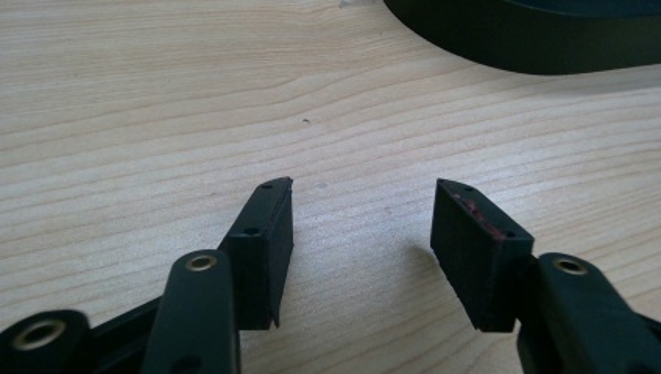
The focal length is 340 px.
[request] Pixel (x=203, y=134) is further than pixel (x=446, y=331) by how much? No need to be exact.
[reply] 3 cm
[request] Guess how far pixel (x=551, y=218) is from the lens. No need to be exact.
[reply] 12 cm
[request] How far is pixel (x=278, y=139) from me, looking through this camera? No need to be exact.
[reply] 13 cm
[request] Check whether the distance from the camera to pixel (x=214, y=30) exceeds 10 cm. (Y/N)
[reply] Y
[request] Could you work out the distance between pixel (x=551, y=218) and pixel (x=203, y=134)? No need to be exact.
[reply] 13 cm
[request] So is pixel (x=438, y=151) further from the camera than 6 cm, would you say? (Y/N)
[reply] Y
